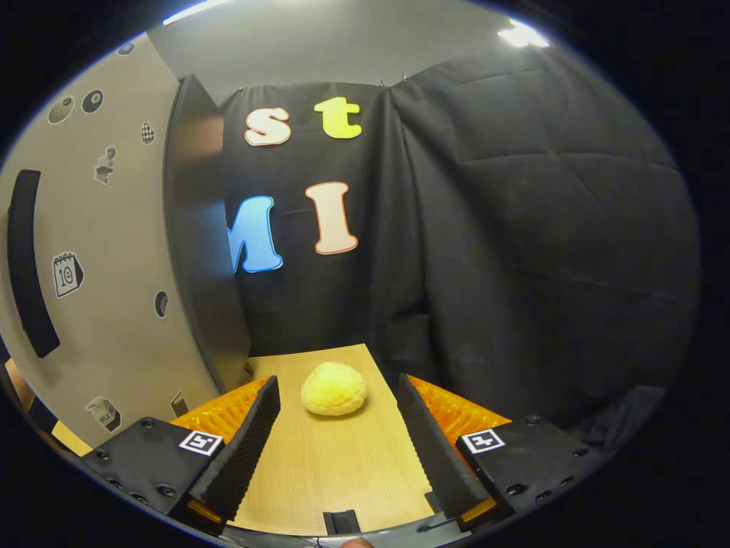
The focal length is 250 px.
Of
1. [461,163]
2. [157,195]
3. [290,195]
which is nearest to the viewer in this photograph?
[157,195]

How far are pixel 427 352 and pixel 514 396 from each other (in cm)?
44.1

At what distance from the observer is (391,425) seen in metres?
0.440

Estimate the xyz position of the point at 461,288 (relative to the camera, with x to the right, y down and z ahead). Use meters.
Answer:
(0.315, 0.050, 0.750)

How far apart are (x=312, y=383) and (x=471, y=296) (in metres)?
0.556

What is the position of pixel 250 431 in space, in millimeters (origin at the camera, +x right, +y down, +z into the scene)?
(-47, 77, 75)

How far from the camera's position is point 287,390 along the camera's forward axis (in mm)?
597

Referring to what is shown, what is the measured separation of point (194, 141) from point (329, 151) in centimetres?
59.6

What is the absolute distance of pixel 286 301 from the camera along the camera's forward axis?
2.912 feet

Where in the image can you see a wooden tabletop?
(336, 472)

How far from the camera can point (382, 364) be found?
1032 millimetres

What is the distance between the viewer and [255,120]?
28.99 inches

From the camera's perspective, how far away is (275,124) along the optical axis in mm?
766

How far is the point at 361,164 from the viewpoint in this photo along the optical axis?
881 millimetres

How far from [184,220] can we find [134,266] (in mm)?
159

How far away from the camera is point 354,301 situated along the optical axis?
37.87 inches

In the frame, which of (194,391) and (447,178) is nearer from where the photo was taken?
(194,391)

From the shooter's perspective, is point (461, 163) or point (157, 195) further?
point (461, 163)
